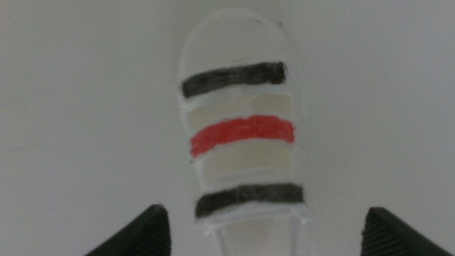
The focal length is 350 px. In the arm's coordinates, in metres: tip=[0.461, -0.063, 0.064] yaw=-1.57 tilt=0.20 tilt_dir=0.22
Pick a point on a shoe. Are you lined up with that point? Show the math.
Shoe: pixel (243, 146)
Spot straight below the gripper: (263, 197)
Error right in the image ≈ -0.009 m
Error up in the image ≈ 0.023 m
Image right, in the arm's axes = (cos(yaw), sin(yaw)) = (cos(-1.57), sin(-1.57)) = (0.001, -1.000)
Image up, in the arm's axes = (-sin(yaw), cos(yaw)) = (1.000, 0.001)
Move = error right × image right + error up × image up = -0.009 × (0.001, -1.000) + 0.023 × (1.000, 0.001) = (0.023, 0.009) m
New position = tip + move = (0.461, -0.063) + (0.023, 0.009) = (0.484, -0.054) m
Length of the move = √(0.023² + 0.009²) = 0.025 m
Lined up (within 0.02 m)? 0.025 ≥ 0.02, so no
